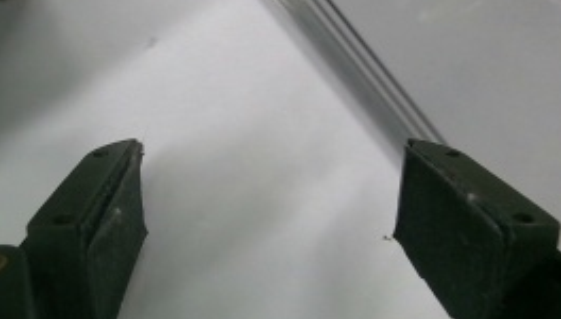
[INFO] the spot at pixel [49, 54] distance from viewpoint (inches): 4.4
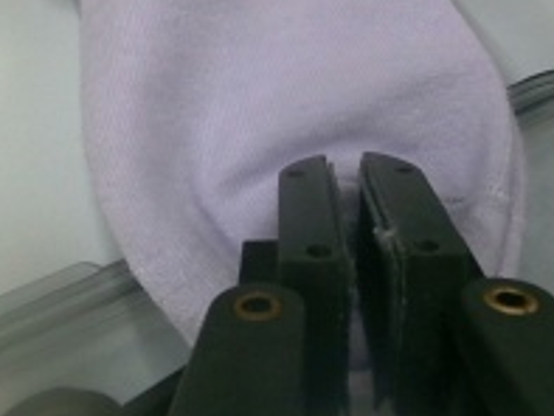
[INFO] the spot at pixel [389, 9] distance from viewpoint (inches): 5.4
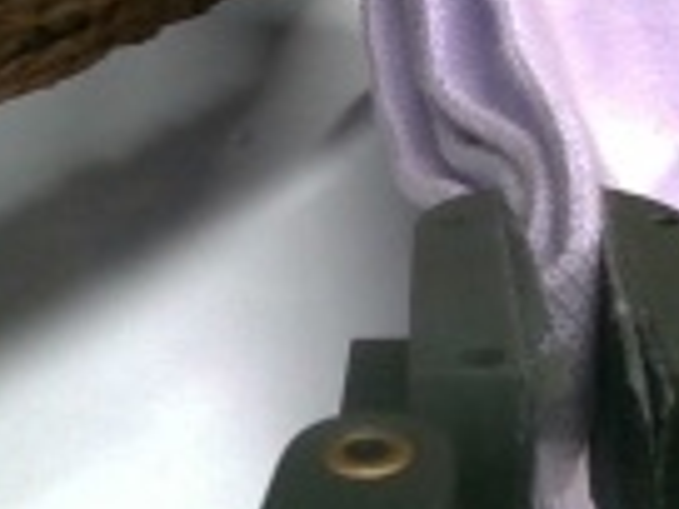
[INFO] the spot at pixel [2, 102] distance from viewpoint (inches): 6.2
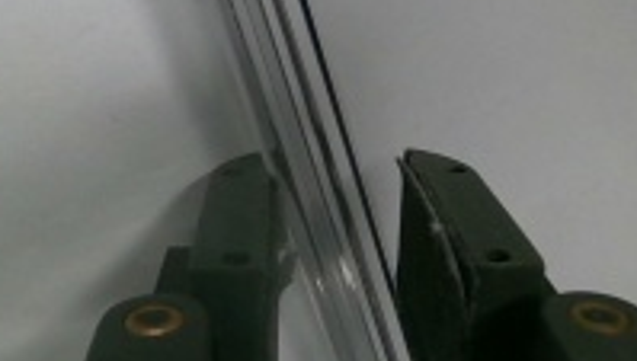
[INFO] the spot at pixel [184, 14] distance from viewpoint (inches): 3.8
